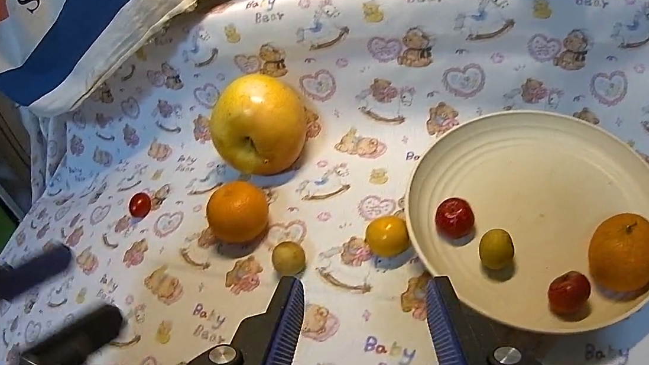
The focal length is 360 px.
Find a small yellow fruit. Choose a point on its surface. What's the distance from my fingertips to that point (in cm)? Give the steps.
Where the fingertips would meet: pixel (368, 292), depth ≈ 12.9 cm
Small yellow fruit: pixel (386, 236), depth ≈ 23.1 cm
Forward = object depth − fingertip depth = 23.1 − 12.9 = 10.2 cm
Right of the fingertips ≈ 1.3 cm
Down from the fingertips ≈ -0.8 cm
Total distance = √(forward² + right² + down²) = √(10.2² + 1.3² + (-0.8)²) = 10.3 cm
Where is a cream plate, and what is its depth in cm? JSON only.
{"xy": [542, 161], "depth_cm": 26.8}
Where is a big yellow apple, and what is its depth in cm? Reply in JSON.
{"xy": [258, 123], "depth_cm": 28.0}
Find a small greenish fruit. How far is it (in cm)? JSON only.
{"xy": [287, 257], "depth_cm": 23.7}
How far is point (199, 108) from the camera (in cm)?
37.3
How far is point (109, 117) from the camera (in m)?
0.399
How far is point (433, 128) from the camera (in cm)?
32.0
